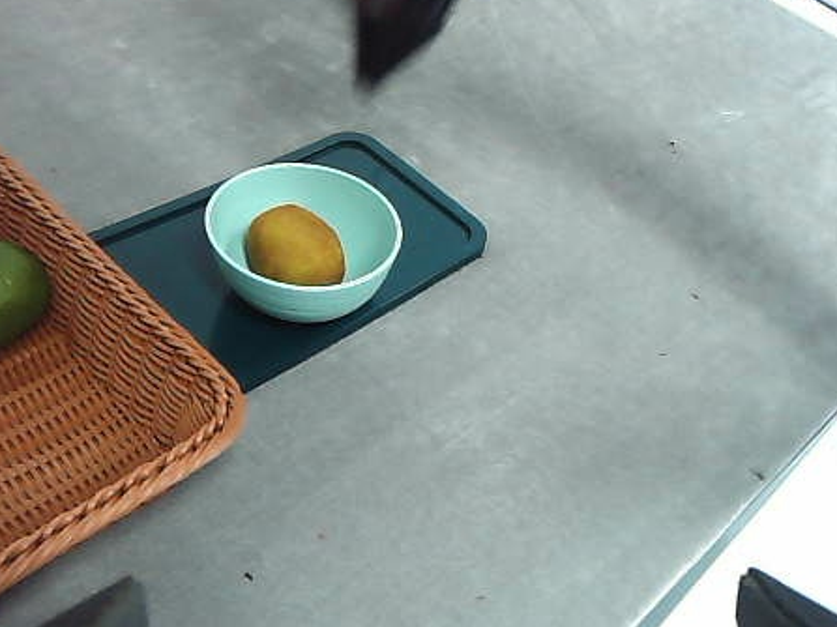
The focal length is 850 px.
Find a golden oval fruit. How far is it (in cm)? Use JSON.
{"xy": [293, 242], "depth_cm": 52.9}
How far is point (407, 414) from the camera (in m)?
0.524
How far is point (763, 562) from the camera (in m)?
0.503
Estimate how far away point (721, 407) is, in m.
0.575
